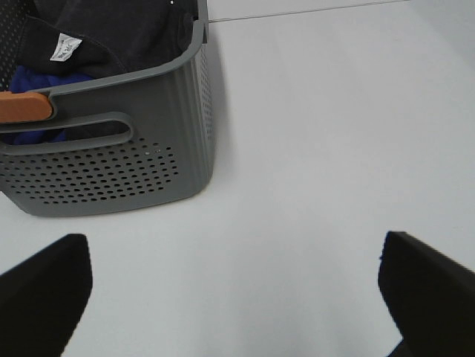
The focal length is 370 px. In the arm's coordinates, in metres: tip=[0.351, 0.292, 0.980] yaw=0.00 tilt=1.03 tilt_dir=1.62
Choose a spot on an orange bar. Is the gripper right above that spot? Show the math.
Orange bar: pixel (26, 108)
Where the gripper would land: below the picture
Error right in the picture ≈ -0.163 m
Error up in the picture ≈ 0.154 m
Picture right, in the arm's axes = (cos(yaw), sin(yaw)) = (cos(0.00), sin(0.00)) = (1.000, 0.000)
Picture up, in the arm's axes = (-sin(yaw), cos(yaw)) = (0.000, 1.000)
Move = error right · picture right + error up · picture up = -0.163 · (1.000, 0.000) + 0.154 · (0.000, 1.000) = (-0.163, 0.154) m
Target = tip + move = (0.351, 0.292) + (-0.163, 0.154) = (0.188, 0.446) m
Length of the move = √((-0.163)² + 0.154²) = 0.224 m
Lined up (within 0.02 m)? 0.224 ≥ 0.02, so no
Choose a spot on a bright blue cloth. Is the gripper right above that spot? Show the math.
Bright blue cloth: pixel (30, 82)
Where the gripper would land: below the picture
Error right in the picture ≈ -0.264 m
Error up in the picture ≈ 0.309 m
Picture right, in the arm's axes = (cos(yaw), sin(yaw)) = (cos(0.00), sin(0.00)) = (1.000, 0.000)
Picture up, in the arm's axes = (-sin(yaw), cos(yaw)) = (0.000, 1.000)
Move = error right · picture right + error up · picture up = -0.264 · (1.000, 0.000) + 0.309 · (0.000, 1.000) = (-0.264, 0.309) m
Target = tip + move = (0.351, 0.292) + (-0.264, 0.309) = (0.087, 0.601) m
Length of the move = √((-0.264)² + 0.309²) = 0.406 m
Lined up (within 0.02 m)? 0.406 ≥ 0.02, so no
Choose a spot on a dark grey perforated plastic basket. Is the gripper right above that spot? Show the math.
Dark grey perforated plastic basket: pixel (110, 171)
Where the gripper would land: below the picture
Error right in the picture ≈ -0.134 m
Error up in the picture ≈ 0.168 m
Picture right, in the arm's axes = (cos(yaw), sin(yaw)) = (cos(0.00), sin(0.00)) = (1.000, 0.000)
Picture up, in the arm's axes = (-sin(yaw), cos(yaw)) = (0.000, 1.000)
Move = error right · picture right + error up · picture up = -0.134 · (1.000, 0.000) + 0.168 · (0.000, 1.000) = (-0.134, 0.168) m
Target = tip + move = (0.351, 0.292) + (-0.134, 0.168) = (0.217, 0.460) m
Length of the move = √((-0.134)² + 0.168²) = 0.215 m
Lined up (within 0.02 m)? 0.215 ≥ 0.02, so no
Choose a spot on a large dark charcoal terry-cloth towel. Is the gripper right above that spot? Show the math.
Large dark charcoal terry-cloth towel: pixel (119, 36)
Where the gripper would land: below the picture
Error right in the picture ≈ -0.159 m
Error up in the picture ≈ 0.367 m
Picture right, in the arm's axes = (cos(yaw), sin(yaw)) = (cos(0.00), sin(0.00)) = (1.000, 0.000)
Picture up, in the arm's axes = (-sin(yaw), cos(yaw)) = (0.000, 1.000)
Move = error right · picture right + error up · picture up = -0.159 · (1.000, 0.000) + 0.367 · (0.000, 1.000) = (-0.159, 0.367) m
Target = tip + move = (0.351, 0.292) + (-0.159, 0.367) = (0.192, 0.659) m
Length of the move = √((-0.159)² + 0.367²) = 0.400 m
Lined up (within 0.02 m)? 0.400 ≥ 0.02, so no
